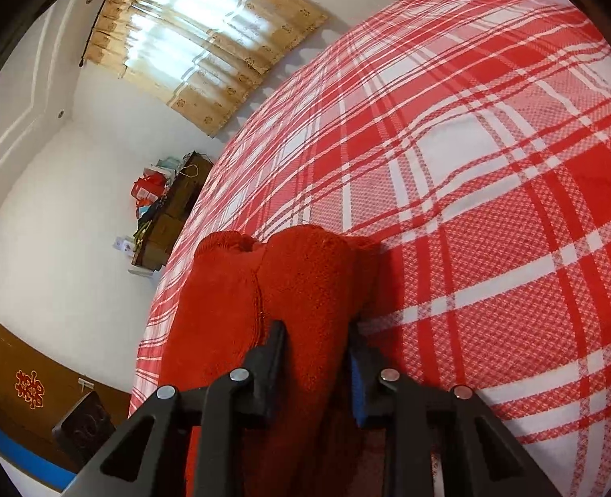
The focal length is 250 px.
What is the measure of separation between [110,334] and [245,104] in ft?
7.632

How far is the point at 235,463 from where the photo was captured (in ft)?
0.134

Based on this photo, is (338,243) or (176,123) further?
(176,123)

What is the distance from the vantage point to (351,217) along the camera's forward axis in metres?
0.152

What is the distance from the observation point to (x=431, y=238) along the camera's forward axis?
10.3 centimetres

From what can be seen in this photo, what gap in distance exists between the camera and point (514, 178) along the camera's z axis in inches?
3.01

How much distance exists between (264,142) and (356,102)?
30.8 centimetres

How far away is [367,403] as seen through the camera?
0.064 metres

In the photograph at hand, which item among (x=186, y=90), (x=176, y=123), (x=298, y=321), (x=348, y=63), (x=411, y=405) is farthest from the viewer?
(x=176, y=123)

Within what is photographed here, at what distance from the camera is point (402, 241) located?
0.116 m

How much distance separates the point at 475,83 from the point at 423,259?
138mm

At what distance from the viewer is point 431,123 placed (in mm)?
132

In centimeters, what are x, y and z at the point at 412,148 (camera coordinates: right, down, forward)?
(6.7, -6.5, 13.7)

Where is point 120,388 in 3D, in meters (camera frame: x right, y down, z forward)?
(-1.643, 1.188, 1.436)

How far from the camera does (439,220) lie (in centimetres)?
10.3

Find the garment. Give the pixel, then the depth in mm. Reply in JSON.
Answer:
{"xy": [309, 277], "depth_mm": 111}

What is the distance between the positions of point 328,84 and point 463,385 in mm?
439

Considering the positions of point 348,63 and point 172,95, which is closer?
point 348,63
